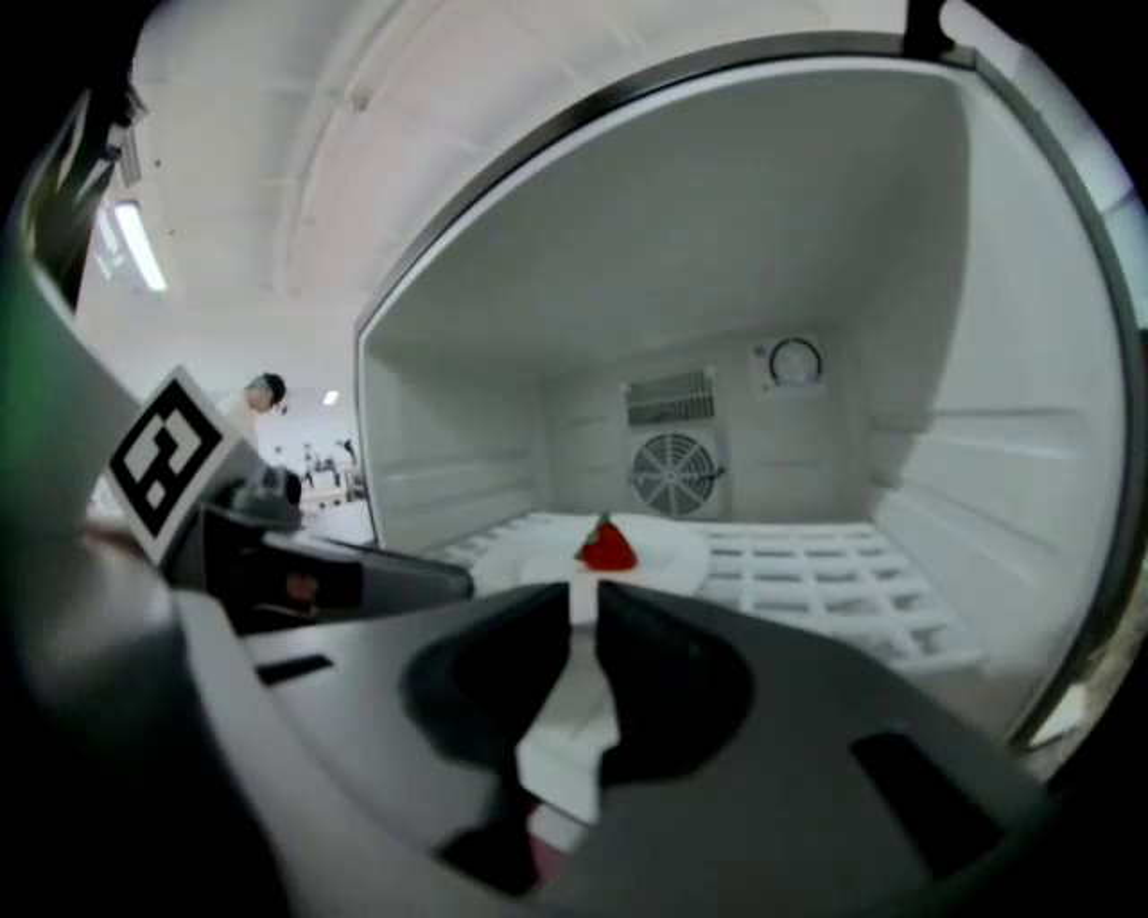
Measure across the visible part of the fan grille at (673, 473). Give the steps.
Actual size ≈ 8.2 cm
Opposite edges: (635, 454), (711, 492)
Size in the image = √((711 - 635)² + (492 - 454)²) = 85 px
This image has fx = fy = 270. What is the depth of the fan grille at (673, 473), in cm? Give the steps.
Distance from the camera = focal length · actual size / size in the image = 270 · 8.2 / 85 = 26.0 cm
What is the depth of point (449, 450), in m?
0.245
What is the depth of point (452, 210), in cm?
9.7
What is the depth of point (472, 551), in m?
0.224
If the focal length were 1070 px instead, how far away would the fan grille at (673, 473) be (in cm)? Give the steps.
Distance from the camera = focal length · actual size / size in the image = 1070 · 8.2 / 85 = 103.2 cm
